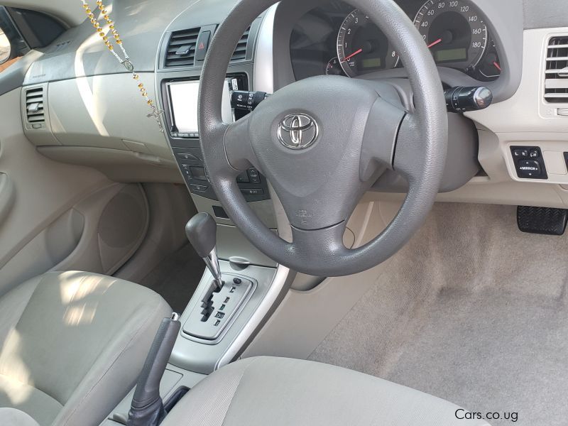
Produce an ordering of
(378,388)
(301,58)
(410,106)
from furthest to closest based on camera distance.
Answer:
(301,58) > (410,106) > (378,388)

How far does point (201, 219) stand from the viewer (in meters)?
1.31

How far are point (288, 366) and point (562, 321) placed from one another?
3.23 ft

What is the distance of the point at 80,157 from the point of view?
82.0 inches

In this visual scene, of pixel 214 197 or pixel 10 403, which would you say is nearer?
pixel 10 403

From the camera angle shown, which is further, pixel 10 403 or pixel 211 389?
pixel 10 403

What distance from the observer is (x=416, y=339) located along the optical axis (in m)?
1.78

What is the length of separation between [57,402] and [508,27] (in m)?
1.17

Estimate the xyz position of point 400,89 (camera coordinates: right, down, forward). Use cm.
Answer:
(22, -24, 114)

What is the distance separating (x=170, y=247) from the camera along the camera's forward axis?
2.46 meters

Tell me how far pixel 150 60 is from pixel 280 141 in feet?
2.42

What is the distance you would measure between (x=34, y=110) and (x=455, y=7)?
1.46m

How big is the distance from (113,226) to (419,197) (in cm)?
166

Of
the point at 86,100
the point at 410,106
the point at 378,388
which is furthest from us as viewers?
the point at 86,100

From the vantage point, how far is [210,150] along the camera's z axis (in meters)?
1.15

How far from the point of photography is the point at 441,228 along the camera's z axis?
1928 mm

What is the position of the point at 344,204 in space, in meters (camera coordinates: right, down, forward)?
(0.10, -0.01, 0.99)

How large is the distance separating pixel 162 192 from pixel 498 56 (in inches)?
63.5

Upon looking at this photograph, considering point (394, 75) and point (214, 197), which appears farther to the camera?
point (214, 197)

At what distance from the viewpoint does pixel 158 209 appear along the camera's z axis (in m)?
2.45

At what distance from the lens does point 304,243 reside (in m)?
1.02

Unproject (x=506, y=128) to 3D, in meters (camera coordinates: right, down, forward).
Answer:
(0.44, -0.17, 1.17)

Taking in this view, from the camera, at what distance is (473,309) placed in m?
1.80
